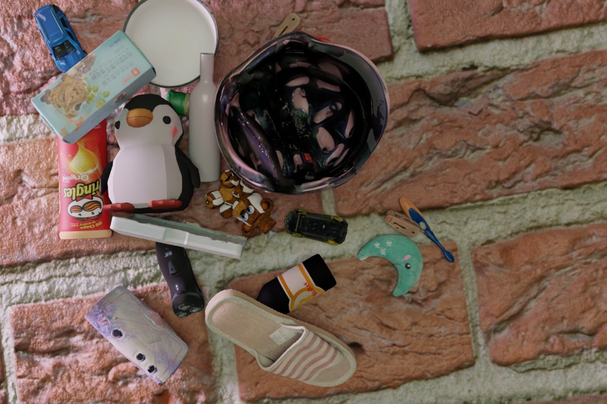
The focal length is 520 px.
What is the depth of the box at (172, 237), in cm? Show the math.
Endpoints: (111, 220), (243, 247)
Real size ≈ 21.0 cm
Size in the image = √((243 - 111)² + (247 - 220)²) = 135 px
Depth = focal length · real size / size in the image = 520 · 21.0 / 135 = 80.9 cm
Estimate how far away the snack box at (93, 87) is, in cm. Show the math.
Endpoints: (48, 125), (141, 51)
Real size ≈ 17.8 cm
Size in the image = √((141 - 48)² + (125 - 51)²) = 119 px
Depth = focal length · real size / size in the image = 520 · 17.8 / 119 = 77.8 cm
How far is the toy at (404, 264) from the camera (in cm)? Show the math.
Endpoints: (372, 238), (415, 284)
Real size ≈ 10.3 cm
Size in the image = √((415 - 372)² + (284 - 238)²) = 63 px
Depth = focal length · real size / size in the image = 520 · 10.3 / 63 = 85.0 cm
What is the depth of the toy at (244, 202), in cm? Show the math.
Endpoints: (211, 191), (267, 233)
Real size ≈ 11.4 cm
Size in the image = √((267 - 211)² + (233 - 191)²) = 70 px
Depth = focal length · real size / size in the image = 520 · 11.4 / 70 = 84.7 cm
